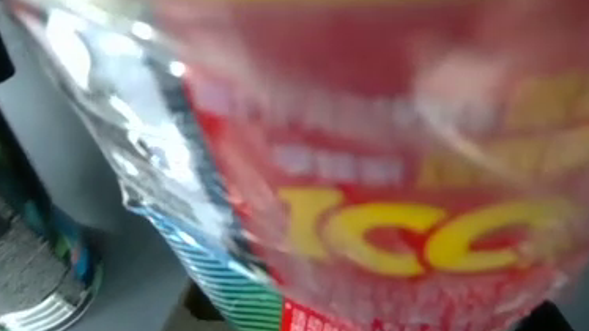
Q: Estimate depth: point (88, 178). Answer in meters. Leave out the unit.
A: 0.298
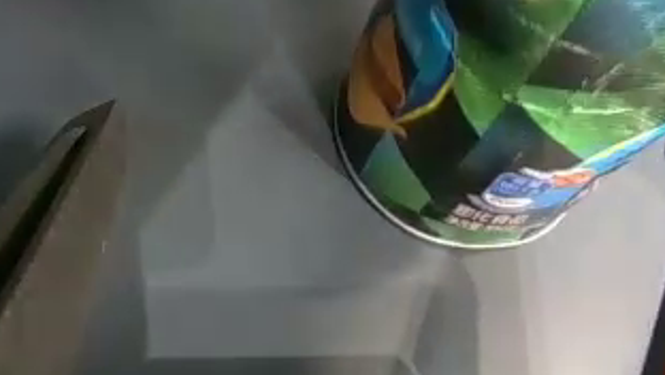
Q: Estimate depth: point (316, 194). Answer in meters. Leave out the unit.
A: 0.176
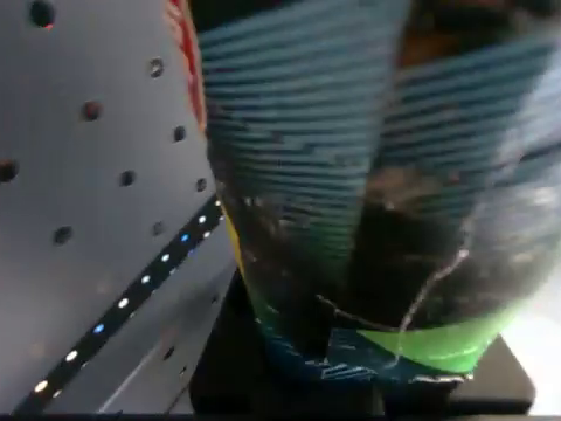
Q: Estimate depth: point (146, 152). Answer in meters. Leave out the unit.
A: 0.132
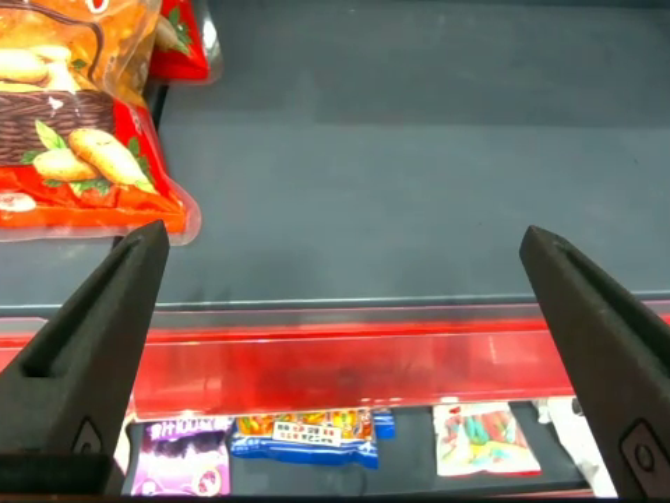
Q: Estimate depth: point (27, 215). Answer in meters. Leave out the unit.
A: 0.185
